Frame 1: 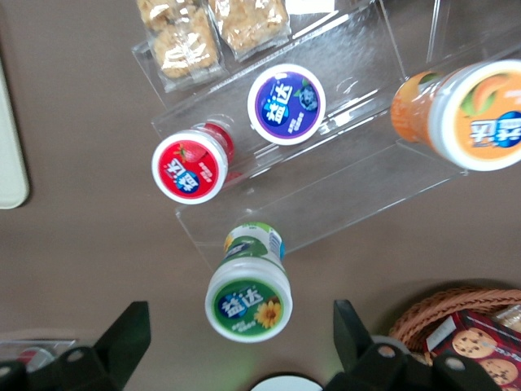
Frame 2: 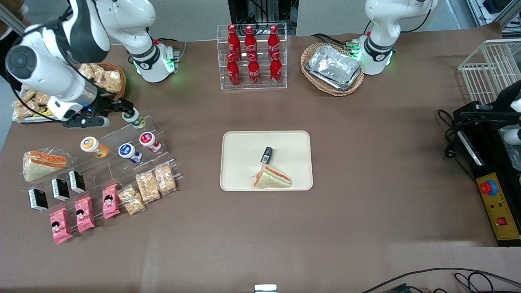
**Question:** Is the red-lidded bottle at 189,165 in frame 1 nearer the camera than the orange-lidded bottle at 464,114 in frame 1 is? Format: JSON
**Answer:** {"estimate": false}

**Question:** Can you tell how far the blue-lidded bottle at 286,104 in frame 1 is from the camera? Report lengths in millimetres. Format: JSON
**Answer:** {"estimate_mm": 216}

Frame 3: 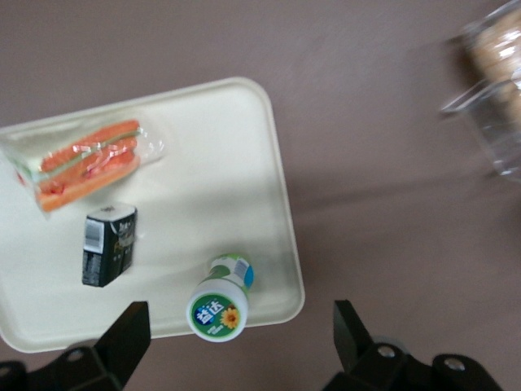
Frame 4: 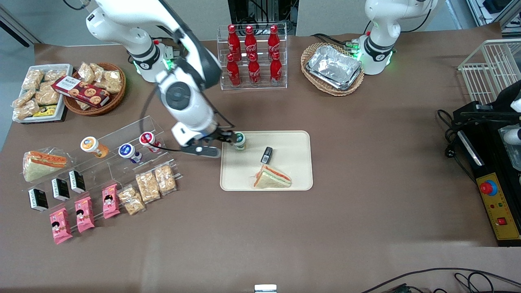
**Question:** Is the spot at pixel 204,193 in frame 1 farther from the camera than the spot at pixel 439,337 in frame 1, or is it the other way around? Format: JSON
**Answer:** {"estimate": "spot at pixel 439,337 in frame 1"}

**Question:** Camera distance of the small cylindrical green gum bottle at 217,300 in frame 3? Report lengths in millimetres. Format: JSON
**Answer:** {"estimate_mm": 273}

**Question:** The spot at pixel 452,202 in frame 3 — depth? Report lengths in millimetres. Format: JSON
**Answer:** {"estimate_mm": 321}

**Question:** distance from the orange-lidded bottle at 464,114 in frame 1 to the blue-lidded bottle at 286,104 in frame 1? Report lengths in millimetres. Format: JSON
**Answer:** {"estimate_mm": 106}

